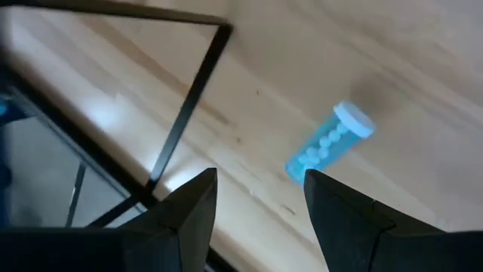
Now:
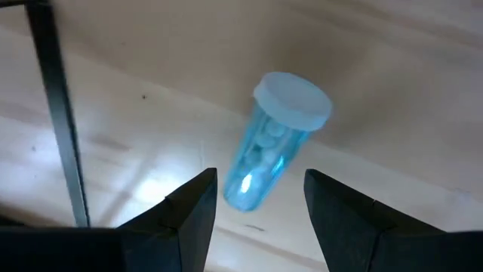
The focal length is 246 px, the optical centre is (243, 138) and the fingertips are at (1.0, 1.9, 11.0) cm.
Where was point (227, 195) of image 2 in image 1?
[288, 170]
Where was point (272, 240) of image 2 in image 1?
[297, 225]
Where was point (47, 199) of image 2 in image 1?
[144, 141]
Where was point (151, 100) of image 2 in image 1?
[261, 97]
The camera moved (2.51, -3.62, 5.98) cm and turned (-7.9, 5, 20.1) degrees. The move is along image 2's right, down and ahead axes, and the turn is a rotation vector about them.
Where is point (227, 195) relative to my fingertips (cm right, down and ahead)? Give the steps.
Same point in image 1: (288, 170)
Lens distortion: small
Without the rotation = (288, 170) rotated by (7.9, -5, -20.1) degrees = (269, 123)
Parallax in y = 123 - 195 = -72 px
Pixels from centre = 123 - 138 = -15 px
Depth = (focal length * move down - pixels from centre * move ahead) / parallax = (246 * (-3.62) - (-15) * 5.98) / (-72) = (-890.52 - (-89.7)) / (-72) = -800.82 / (-72) = 11.1 cm
Right of the camera = (x - centre x) * depth / focal length = (227 - 243) * 11.1 / 246 = -0.7 cm
Down from the camera = (y - centre y) * depth / focal length = (195 - 138) * 11.1 / 246 = 2.6 cm
Offset = (right, down, depth) - fingertips = (-0.7, 2.6, 11.1) - (1.0, 1.9, 11.0) = (-1.7, 0.7, 0.1) cm
If I closed now, would that point be between the fingertips? yes
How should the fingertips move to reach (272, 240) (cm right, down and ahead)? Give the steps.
Same point in image 1: (297, 225)
Lens distortion: small
Without the rotation = (297, 225) rotated by (7.9, -5, -20.1) degrees = (293, 169)
Parallax in y = 169 - 240 = -71 px
Pixels from centre = 169 - 138 = 31 px
Depth = (focal length * move down - pixels from centre * move ahead) / parallax = (246 * (-3.62) - 31 * 5.98) / (-71) = (-890.52 - 185.38) / (-71) = -1075.9 / (-71) = 15.2 cm
Right of the camera = (x - centre x) * depth / focal length = (272 - 243) * 15.2 / 246 = 1.8 cm
Down from the camera = (y - centre y) * depth / focal length = (240 - 138) * 15.2 / 246 = 6.3 cm
Offset = (right, down, depth) - fingertips = (1.8, 6.3, 15.2) - (1.0, 1.9, 11.0) = (0.8, 4.4, 4.2) cm
If I closed now, would that point be between the fingertips? no
